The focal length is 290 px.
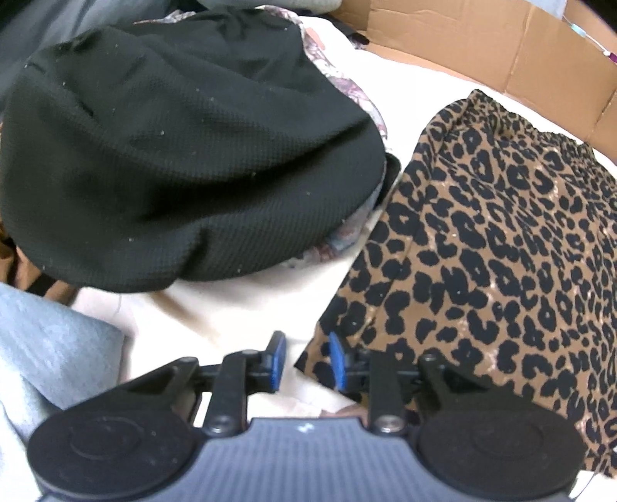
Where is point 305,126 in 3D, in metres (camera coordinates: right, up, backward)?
(-0.002, 0.086, -0.162)

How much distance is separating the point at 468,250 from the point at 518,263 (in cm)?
4.9

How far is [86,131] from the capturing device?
9.3cm

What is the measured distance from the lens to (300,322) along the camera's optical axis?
159 millimetres

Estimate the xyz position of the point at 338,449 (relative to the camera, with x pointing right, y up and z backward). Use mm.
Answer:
(6, -38, -50)

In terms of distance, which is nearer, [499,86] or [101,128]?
[101,128]

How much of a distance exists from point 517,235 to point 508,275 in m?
0.041

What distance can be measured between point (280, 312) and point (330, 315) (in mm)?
29

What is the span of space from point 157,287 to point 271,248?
5.8cm

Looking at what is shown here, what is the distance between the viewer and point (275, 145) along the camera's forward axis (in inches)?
5.59

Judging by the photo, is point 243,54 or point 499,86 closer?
point 243,54

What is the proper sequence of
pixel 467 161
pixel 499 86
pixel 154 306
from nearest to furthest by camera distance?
pixel 154 306 < pixel 467 161 < pixel 499 86

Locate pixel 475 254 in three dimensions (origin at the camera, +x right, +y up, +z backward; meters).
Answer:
(0.119, 0.007, -0.178)

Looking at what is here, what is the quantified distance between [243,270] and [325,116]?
12.5 cm

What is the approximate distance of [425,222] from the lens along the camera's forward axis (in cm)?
18.9

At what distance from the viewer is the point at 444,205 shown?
7.73 inches

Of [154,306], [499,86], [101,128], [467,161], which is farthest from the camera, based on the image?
[499,86]

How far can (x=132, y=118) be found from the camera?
4.45 inches

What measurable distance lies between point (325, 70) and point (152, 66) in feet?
0.545

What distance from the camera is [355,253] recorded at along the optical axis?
180mm

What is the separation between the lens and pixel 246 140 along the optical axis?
0.135m

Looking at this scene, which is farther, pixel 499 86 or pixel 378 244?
pixel 499 86

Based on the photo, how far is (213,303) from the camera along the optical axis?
0.159m
